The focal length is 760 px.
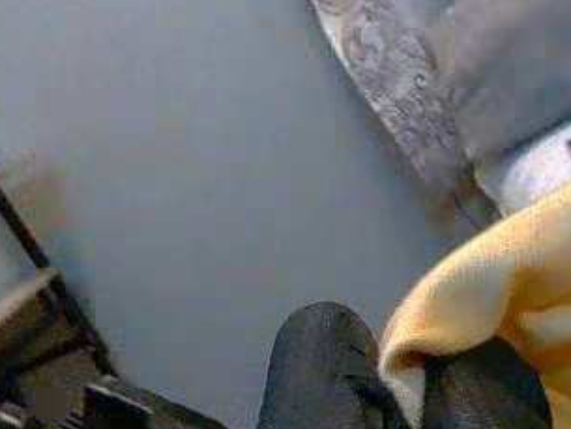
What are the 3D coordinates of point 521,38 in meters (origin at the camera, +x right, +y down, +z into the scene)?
(0.279, -0.206, 0.909)

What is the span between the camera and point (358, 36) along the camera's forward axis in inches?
42.23

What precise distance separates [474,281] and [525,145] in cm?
90.6

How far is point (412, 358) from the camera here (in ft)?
0.254

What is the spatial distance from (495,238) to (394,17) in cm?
101.0

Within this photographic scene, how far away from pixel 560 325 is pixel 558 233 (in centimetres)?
1.2

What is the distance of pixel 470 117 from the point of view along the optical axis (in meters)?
0.963

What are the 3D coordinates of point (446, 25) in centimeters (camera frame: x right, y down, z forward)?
(21.0, -24.4, 101.2)

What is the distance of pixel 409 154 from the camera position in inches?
41.81

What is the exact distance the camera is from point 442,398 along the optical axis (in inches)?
2.85

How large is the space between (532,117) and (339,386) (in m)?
0.899

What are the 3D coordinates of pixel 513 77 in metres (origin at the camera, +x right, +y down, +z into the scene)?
(0.272, -0.161, 0.913)

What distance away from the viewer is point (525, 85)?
0.908 meters

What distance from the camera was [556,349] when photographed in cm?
8.4

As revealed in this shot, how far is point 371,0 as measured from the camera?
1.062m

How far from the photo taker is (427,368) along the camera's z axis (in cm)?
7.7
